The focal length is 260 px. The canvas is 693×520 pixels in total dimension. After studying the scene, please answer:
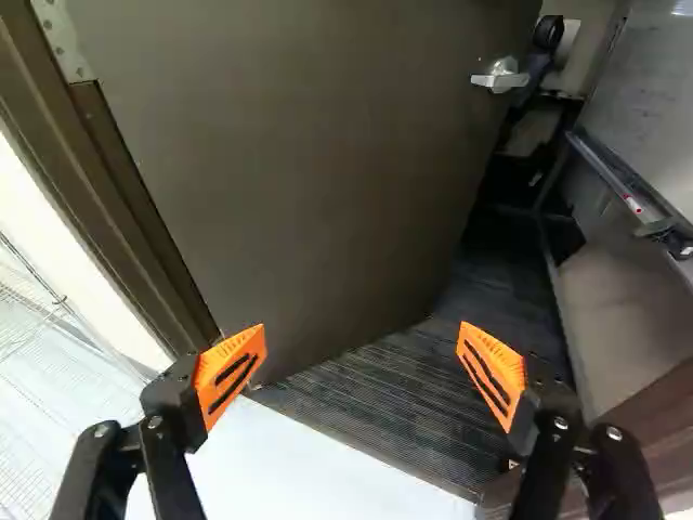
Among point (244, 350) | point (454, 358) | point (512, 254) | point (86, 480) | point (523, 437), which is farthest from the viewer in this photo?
point (512, 254)

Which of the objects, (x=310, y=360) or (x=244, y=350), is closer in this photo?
(x=244, y=350)

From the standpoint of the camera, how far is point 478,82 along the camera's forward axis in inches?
24.71

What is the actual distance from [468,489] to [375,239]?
0.870 meters

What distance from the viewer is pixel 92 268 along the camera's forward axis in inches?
20.70

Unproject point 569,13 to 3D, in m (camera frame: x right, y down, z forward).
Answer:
(1.899, -2.281, 2.163)

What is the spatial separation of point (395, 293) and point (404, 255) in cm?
19.7

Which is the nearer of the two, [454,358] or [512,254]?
[454,358]

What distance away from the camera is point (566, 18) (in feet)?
7.144

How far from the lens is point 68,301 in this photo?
25.81 inches

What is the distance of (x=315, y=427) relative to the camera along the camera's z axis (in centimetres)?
95.6

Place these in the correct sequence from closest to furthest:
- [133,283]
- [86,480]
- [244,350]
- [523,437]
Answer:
1. [86,480]
2. [523,437]
3. [244,350]
4. [133,283]

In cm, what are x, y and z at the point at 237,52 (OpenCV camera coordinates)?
(-19.0, -35.2, 41.0)

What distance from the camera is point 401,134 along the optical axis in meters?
0.640

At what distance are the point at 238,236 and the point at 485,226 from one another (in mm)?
1927

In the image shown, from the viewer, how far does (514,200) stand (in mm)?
2336

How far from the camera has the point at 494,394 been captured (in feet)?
0.447

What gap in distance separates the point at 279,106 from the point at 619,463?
59.8cm

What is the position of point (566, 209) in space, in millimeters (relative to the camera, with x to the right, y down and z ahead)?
(1734, -500, 2086)

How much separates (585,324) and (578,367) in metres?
0.231

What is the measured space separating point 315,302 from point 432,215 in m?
0.497

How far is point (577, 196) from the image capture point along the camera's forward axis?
1989mm

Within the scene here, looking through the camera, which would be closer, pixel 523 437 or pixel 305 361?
pixel 523 437
